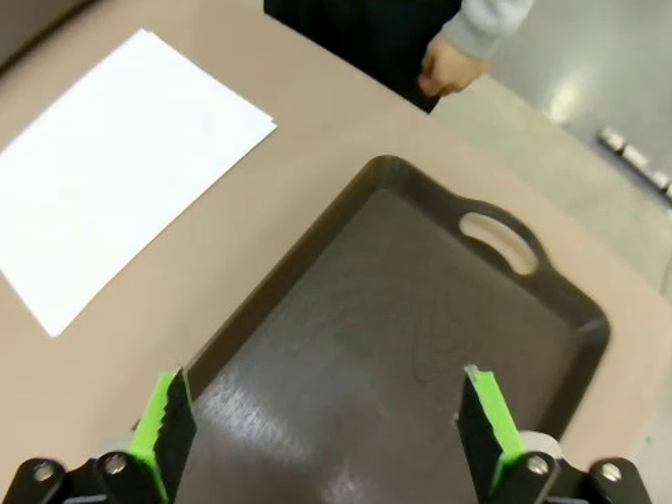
**quick q: pixel <559, 259> under 20 cm from the cam? Yes or no?**
No

**How far back from the lens is pixel <73, 206>? Measure in centimetres. Answer in a sentence.**
It's 43.3 cm away.

**Say the depth of pixel <305, 397>. Measure in centimetres. Tell me briefly.**
Depth: 39.2 cm.

**Quick one: pixel <185, 84> nearer the lens than pixel <32, 282>? Yes or no?**
No

